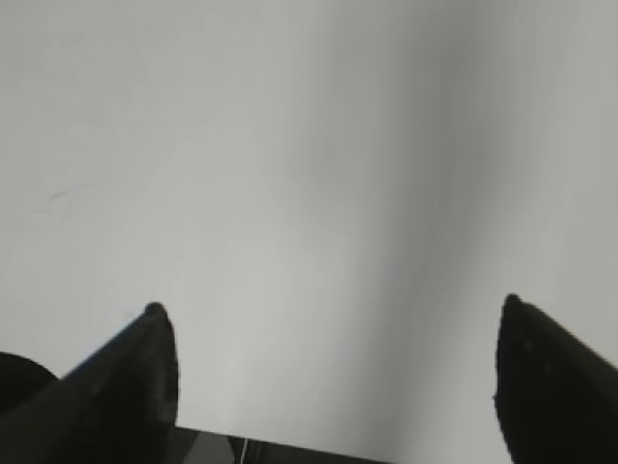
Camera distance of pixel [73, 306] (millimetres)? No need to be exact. 337 mm
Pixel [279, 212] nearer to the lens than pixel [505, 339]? No
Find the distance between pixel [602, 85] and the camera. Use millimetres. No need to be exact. 324 mm
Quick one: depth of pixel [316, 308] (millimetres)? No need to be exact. 335 mm
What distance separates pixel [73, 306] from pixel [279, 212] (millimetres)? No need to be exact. 122 mm
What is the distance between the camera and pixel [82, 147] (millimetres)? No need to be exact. 333 mm
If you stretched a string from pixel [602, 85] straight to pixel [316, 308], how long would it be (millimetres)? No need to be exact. 200 mm
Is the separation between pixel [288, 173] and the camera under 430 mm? Yes
